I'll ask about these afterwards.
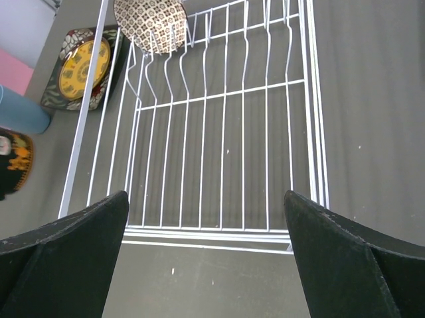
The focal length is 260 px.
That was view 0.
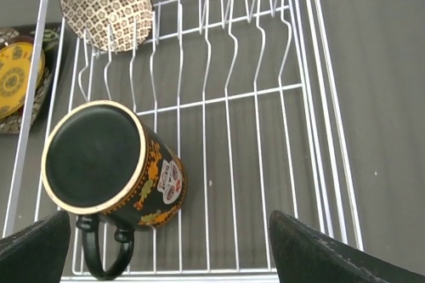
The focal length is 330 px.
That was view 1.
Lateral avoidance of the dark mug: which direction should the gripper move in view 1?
right
